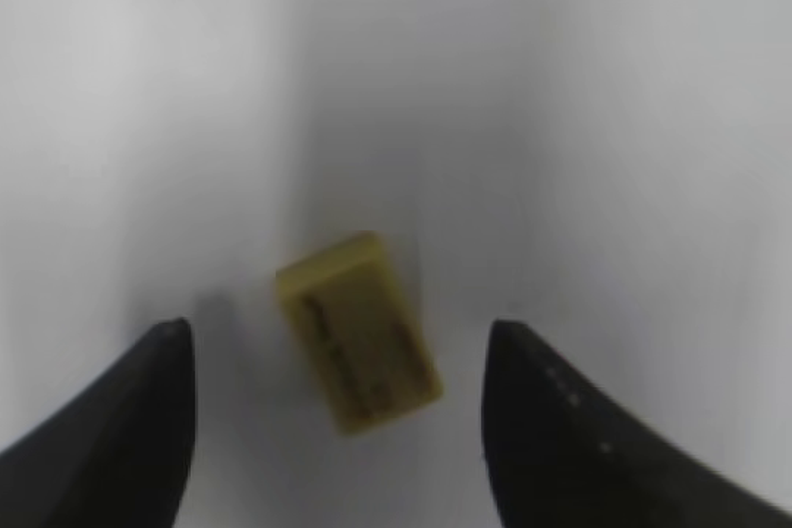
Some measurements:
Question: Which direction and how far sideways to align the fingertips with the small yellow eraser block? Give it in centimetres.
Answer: 0.1 centimetres to the right.

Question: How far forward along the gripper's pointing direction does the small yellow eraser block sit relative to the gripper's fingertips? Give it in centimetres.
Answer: Around 1.2 centimetres forward.

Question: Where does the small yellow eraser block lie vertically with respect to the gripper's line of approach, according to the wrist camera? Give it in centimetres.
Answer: Should be 1.0 centimetres up.

